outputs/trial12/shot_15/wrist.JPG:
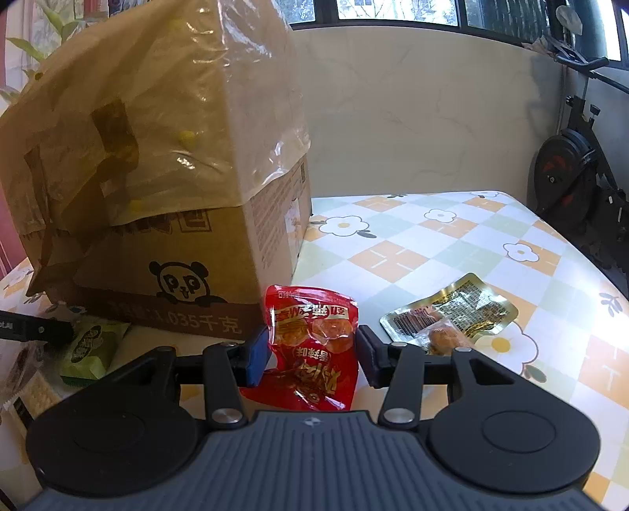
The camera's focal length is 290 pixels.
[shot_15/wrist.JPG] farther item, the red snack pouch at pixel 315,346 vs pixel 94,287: Pixel 94,287.
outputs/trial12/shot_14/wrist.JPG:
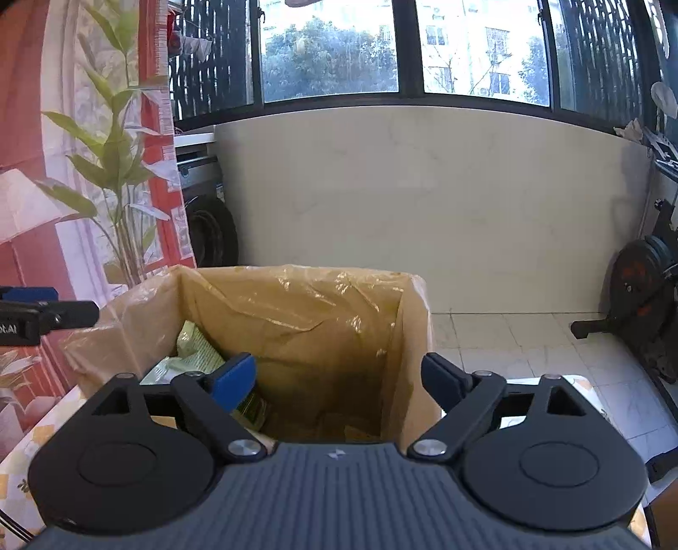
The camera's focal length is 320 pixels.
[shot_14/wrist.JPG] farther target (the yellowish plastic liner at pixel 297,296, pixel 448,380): The yellowish plastic liner at pixel 297,296.
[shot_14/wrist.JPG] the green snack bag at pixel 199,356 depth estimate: 32.2 cm.
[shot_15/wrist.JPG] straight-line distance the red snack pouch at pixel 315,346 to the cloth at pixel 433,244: 20.4 cm.
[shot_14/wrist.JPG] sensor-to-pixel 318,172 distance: 132.4 cm.
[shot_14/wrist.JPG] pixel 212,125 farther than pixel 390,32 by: 26.5 cm.
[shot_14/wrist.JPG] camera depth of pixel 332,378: 34.5 cm.
